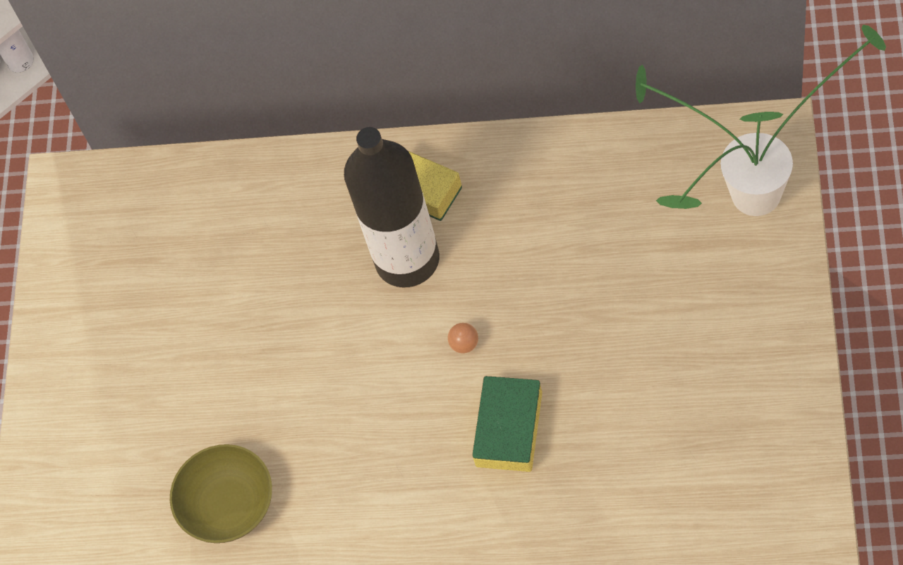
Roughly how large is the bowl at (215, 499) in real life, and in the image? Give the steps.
Physical size ~ 13.1 cm
Opposite edges: (184, 531), (258, 456)
Apparent size = sqrt((258 - 184)**2 + (531 - 456)**2) = 105 px
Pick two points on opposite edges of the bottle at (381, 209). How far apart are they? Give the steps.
Physical size ~ 8.6 cm
Opposite edges: (357, 218), (423, 195)
Apparent size = sqrt((423 - 357)**2 + (218 - 195)**2) = 70 px
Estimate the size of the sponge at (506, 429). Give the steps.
Physical size ~ 11.7 cm
Opposite edges: (501, 468), (513, 377)
Apparent size = sqrt((513 - 501)**2 + (468 - 377)**2) = 92 px
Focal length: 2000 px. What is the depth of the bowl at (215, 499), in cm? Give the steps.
Depth = focal length * physical size / apparent size = 2000 * 13.1 / 105 = 249.5 cm
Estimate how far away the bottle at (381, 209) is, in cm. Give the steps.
Depth = focal length * physical size / apparent size = 2000 * 8.6 / 70 = 245.7 cm
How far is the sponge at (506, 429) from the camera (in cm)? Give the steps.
Depth = focal length * physical size / apparent size = 2000 * 11.7 / 92 = 254.3 cm
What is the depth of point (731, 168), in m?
2.573
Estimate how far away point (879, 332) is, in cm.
339.2
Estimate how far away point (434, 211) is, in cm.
266.8
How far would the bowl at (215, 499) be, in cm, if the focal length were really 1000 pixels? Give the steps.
Depth = focal length * physical size / apparent size = 1000 * 13.1 / 105 = 124.8 cm
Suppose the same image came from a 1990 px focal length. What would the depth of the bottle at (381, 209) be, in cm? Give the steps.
Depth = focal length * physical size / apparent size = 1990 * 8.6 / 70 = 244.5 cm
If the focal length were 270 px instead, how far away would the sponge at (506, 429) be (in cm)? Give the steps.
Depth = focal length * physical size / apparent size = 270 * 11.7 / 92 = 34.3 cm
